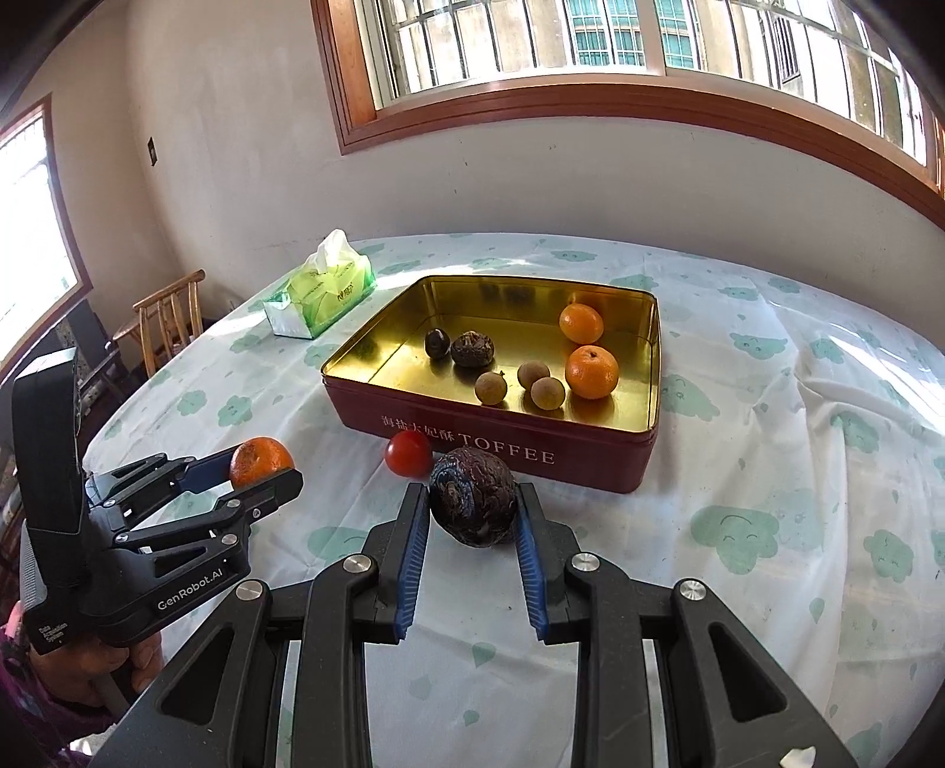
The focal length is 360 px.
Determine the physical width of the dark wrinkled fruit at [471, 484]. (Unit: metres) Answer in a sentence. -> The physical width of the dark wrinkled fruit at [471, 484] comes out to 0.028m.
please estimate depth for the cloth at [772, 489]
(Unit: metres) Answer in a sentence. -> The cloth at [772, 489] sits 0.173m from the camera.
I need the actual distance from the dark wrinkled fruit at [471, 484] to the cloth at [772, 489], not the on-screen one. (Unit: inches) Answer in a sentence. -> Going straight from the dark wrinkled fruit at [471, 484] to the cloth at [772, 489] covers 8.3in.
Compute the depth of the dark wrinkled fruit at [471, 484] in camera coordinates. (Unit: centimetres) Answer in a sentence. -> From the viewpoint of this photo, the dark wrinkled fruit at [471, 484] is 10.8cm away.
